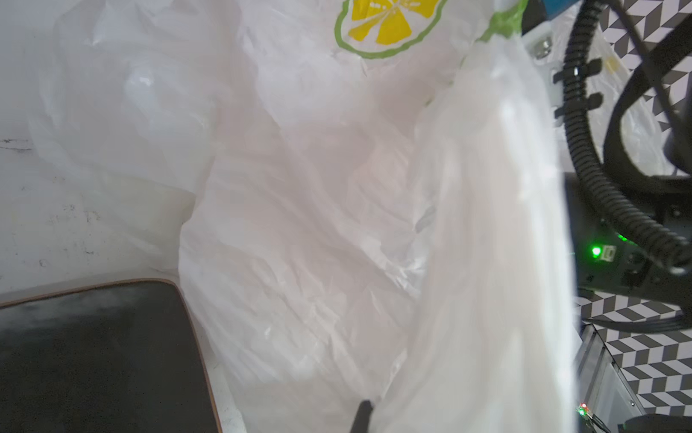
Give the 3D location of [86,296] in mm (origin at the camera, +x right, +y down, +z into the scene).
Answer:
(-143, 43, 166)

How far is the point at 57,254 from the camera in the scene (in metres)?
0.184

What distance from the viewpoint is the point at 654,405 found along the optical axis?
1.490ft

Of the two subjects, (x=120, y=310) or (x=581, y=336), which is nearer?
(x=120, y=310)

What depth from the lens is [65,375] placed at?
0.485ft

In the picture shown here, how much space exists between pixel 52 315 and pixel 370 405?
0.176 m

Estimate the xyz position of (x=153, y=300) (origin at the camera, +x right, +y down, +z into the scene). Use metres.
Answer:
(-0.115, 0.049, 0.178)

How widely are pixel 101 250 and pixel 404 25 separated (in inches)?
8.44

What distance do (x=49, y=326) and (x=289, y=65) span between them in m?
0.172

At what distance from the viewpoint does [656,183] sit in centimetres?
11.6

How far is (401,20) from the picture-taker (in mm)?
123

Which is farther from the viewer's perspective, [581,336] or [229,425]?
[581,336]

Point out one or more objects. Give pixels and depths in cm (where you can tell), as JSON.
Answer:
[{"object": "dark plate", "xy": [62, 371], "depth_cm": 14.8}, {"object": "plastic bag", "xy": [306, 194]}]

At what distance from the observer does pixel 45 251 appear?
18.2 centimetres

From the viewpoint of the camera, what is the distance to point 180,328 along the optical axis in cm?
17.7

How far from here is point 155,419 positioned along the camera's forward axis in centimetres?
15.4

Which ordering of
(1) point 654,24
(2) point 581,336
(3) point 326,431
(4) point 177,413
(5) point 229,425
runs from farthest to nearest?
(2) point 581,336 → (1) point 654,24 → (5) point 229,425 → (4) point 177,413 → (3) point 326,431

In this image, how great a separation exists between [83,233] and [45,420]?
0.099 m
